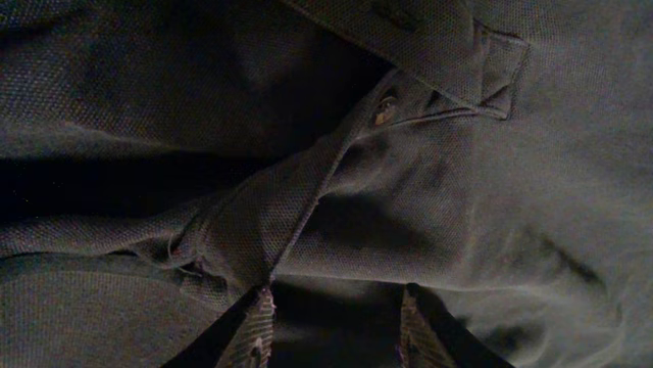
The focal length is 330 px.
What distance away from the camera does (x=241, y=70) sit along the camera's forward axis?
101 mm

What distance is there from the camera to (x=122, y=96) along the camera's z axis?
0.089 meters

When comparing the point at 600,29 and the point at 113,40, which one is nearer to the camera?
the point at 113,40

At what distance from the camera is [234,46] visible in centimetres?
9.8

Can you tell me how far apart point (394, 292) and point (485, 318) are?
69 mm

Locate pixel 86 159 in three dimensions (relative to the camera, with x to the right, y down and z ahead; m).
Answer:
(-0.073, -0.007, 0.098)

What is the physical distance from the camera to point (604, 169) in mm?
152

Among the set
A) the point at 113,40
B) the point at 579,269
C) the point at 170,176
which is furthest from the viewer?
the point at 579,269

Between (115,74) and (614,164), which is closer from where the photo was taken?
(115,74)

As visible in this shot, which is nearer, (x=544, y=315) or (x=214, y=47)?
(x=214, y=47)

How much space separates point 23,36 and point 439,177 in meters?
0.132

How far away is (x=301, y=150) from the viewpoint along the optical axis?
116 millimetres

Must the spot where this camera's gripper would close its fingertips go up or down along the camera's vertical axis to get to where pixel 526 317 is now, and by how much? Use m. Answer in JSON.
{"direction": "down", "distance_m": 0.045}

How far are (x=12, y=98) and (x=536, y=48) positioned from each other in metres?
0.158

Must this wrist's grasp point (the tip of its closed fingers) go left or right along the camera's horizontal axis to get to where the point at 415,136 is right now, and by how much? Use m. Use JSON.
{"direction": "right", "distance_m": 0.033}

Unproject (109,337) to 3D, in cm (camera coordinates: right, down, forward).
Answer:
(-8.4, 5.9, 12.6)

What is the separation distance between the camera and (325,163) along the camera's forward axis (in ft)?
0.328

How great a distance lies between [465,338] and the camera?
0.215 ft

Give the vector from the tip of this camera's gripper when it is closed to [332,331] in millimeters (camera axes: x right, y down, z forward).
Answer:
(2, 34, 57)

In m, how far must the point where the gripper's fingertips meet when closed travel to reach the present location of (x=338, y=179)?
0.041

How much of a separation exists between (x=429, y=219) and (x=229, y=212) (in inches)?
3.12

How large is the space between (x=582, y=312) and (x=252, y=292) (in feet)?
0.687

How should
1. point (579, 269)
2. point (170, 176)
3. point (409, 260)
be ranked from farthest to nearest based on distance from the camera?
1. point (579, 269)
2. point (409, 260)
3. point (170, 176)

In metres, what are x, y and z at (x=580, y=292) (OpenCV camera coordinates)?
(0.142, 0.061, 0.185)

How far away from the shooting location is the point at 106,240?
0.328ft

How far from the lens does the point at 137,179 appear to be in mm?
105

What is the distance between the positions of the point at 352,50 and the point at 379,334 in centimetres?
12.7
